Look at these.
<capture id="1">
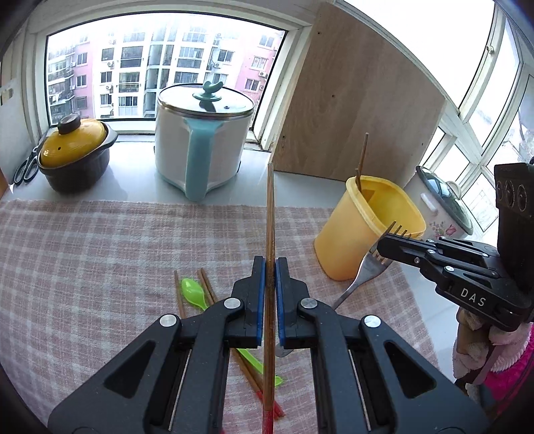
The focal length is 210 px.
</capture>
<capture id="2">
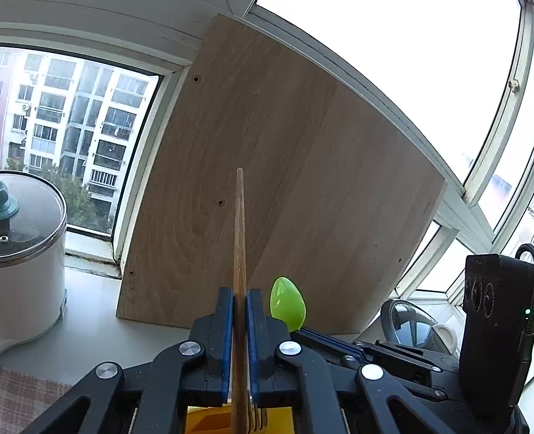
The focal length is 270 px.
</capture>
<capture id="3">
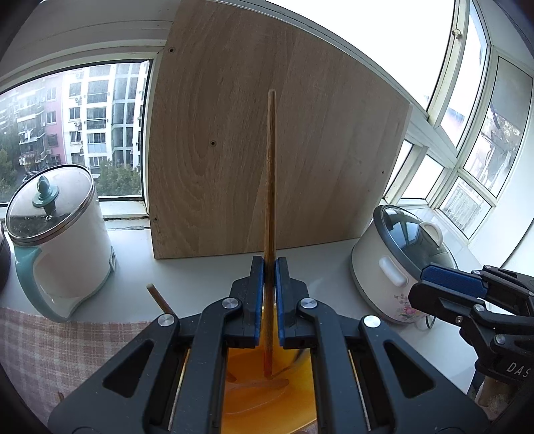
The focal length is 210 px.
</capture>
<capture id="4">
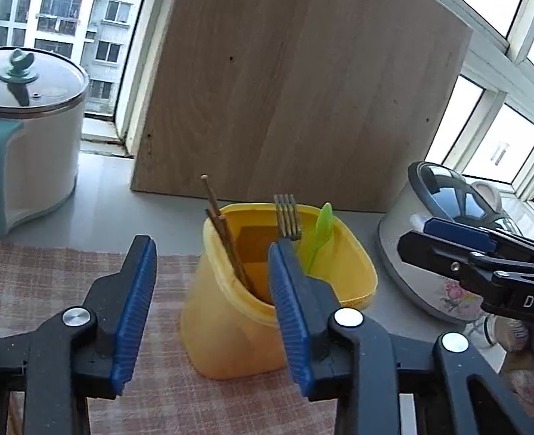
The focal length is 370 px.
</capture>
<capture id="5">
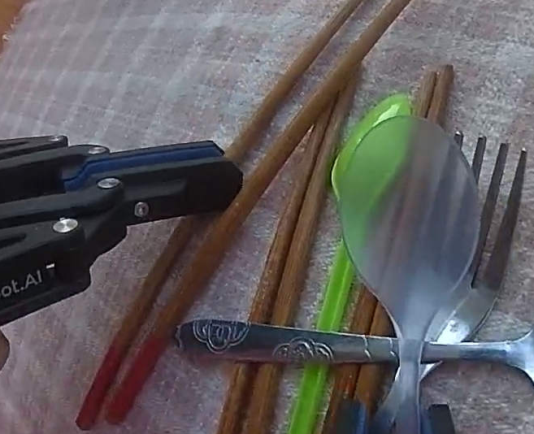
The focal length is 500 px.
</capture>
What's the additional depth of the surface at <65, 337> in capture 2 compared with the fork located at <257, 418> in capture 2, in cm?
About 7.5 cm
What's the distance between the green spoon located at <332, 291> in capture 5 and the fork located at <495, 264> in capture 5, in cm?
About 4.8 cm
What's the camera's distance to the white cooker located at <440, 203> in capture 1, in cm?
About 37.6 cm
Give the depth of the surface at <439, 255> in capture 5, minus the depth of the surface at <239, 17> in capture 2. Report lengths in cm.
-13.3 cm
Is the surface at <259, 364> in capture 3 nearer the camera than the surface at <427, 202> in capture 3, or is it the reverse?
The surface at <259, 364> in capture 3
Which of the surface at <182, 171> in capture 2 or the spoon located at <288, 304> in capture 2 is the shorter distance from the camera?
The spoon located at <288, 304> in capture 2
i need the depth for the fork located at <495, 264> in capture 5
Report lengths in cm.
About 11.9 cm
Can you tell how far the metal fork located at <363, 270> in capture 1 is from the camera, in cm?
About 16.8 cm
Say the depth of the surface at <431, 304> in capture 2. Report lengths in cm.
About 106.9 cm
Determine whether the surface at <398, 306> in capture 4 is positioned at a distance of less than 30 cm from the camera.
No
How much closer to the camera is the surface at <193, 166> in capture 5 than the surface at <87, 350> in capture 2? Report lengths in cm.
7.9 cm
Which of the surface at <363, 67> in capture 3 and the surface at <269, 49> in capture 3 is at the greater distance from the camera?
The surface at <363, 67> in capture 3
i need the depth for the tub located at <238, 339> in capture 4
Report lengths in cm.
About 27.2 cm
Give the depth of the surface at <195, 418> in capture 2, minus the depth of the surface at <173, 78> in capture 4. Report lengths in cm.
-25.8 cm
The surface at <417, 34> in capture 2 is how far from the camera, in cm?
About 41.8 cm
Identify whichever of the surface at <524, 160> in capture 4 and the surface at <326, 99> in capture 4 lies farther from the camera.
The surface at <524, 160> in capture 4
